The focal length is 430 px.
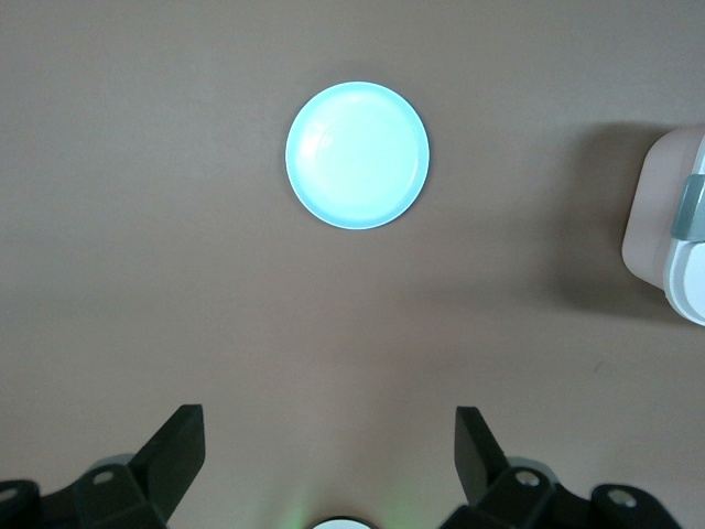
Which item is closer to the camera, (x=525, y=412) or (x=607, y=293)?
(x=607, y=293)

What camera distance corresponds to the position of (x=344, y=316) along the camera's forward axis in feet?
2.029

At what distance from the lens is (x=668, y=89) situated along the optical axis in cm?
53.1

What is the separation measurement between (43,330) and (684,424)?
0.977m

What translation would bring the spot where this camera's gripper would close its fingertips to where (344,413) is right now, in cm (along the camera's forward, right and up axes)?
(48.9, -0.8, -15.9)

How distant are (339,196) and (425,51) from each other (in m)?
0.212

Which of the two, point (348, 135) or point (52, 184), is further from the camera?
point (52, 184)

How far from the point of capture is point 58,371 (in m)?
0.660

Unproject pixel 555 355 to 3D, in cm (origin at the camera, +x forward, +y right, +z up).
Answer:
(61.6, 29.0, -12.5)

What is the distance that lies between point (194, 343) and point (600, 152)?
2.054ft

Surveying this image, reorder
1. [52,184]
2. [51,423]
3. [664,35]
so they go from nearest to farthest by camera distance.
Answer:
[664,35] < [52,184] < [51,423]

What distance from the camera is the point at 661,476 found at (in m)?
0.651

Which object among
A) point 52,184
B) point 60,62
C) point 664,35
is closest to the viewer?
point 664,35

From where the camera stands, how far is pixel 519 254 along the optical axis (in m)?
0.586

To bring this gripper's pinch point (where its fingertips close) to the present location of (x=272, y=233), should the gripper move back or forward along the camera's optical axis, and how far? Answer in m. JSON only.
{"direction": "forward", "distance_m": 0.432}

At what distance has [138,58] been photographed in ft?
1.817

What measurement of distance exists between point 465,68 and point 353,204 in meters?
0.222

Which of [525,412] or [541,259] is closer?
[541,259]

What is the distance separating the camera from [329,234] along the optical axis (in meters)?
0.592

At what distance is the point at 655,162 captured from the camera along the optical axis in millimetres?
508

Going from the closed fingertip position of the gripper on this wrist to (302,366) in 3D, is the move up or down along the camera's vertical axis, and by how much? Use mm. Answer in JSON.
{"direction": "down", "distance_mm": 83}

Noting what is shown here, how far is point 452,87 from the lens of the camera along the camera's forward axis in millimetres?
543

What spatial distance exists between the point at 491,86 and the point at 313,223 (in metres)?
0.291

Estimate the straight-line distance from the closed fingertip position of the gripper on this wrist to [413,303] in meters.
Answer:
0.454

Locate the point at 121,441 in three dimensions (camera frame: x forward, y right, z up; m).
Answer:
(0.683, -0.378, -0.278)

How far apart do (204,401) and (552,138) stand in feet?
2.057

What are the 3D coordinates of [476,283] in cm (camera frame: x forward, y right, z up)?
(59.8, 16.9, -2.0)
